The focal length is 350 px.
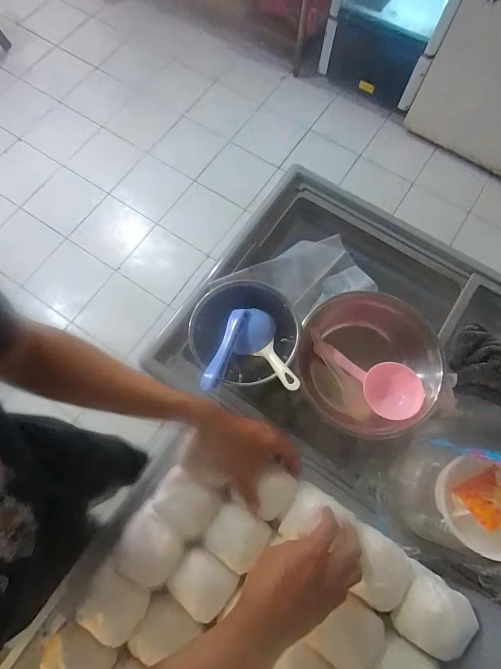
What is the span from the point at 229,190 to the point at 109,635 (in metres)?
1.694

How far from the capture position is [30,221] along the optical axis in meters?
1.720

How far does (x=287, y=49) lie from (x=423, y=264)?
64.74 inches

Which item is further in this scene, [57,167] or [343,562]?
[57,167]

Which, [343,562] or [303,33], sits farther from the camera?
[303,33]

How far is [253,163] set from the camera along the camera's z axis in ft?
5.847

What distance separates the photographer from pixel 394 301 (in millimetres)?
637

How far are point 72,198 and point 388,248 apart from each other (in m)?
1.592

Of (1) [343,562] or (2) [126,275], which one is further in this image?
(2) [126,275]

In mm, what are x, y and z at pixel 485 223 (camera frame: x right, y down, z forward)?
(1106, -524, 1694)

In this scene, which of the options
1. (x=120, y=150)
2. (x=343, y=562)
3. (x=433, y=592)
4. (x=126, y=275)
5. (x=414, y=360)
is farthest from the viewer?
(x=120, y=150)

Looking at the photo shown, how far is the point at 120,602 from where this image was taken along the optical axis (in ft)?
1.433

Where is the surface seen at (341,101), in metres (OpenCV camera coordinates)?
(0.467, -1.197, 1.847)

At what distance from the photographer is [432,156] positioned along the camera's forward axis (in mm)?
1731

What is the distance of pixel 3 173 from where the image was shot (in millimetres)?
1766

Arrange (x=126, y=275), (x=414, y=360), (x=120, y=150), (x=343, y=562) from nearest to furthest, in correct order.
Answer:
(x=343, y=562)
(x=414, y=360)
(x=126, y=275)
(x=120, y=150)

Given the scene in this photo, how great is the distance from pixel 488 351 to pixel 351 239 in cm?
35.4

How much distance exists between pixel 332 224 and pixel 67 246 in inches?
52.45

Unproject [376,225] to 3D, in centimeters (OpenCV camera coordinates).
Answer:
(27.1, -23.4, 77.1)

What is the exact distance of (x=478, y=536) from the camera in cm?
45.3

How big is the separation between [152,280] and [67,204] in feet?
2.030

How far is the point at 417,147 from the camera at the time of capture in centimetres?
174.0

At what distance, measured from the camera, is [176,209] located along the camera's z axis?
1694mm
